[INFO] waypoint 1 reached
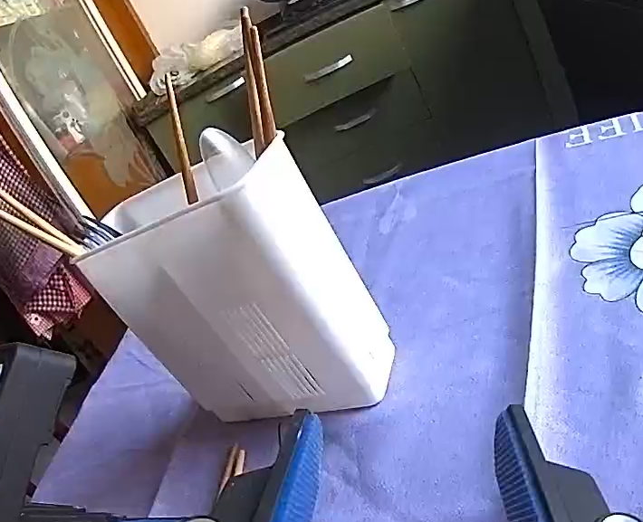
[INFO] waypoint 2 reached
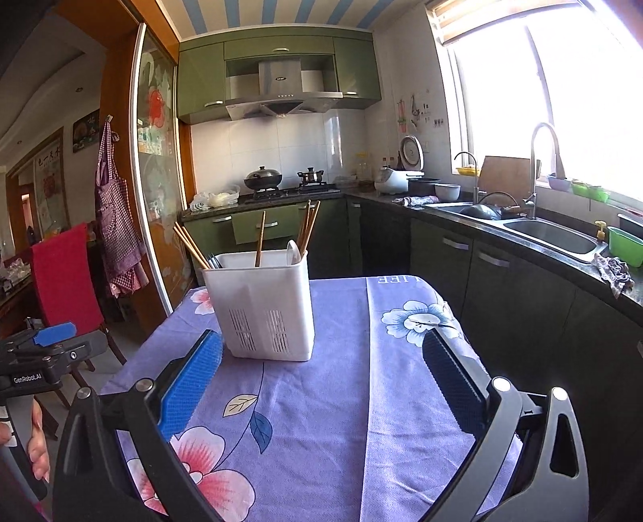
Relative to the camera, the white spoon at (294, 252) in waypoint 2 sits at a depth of 32.7 cm.
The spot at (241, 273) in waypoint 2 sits 29.7 cm from the camera.
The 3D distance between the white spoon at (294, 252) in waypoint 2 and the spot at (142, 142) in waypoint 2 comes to 142.3 cm.
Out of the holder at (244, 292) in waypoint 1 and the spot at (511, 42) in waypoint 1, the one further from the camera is the spot at (511, 42) in waypoint 1.
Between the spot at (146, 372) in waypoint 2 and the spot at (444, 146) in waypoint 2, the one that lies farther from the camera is the spot at (444, 146) in waypoint 2.
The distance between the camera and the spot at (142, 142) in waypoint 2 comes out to 104.3 cm.
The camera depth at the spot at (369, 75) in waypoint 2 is 171.0 cm.
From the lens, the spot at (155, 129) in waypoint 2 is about 118.2 cm away.
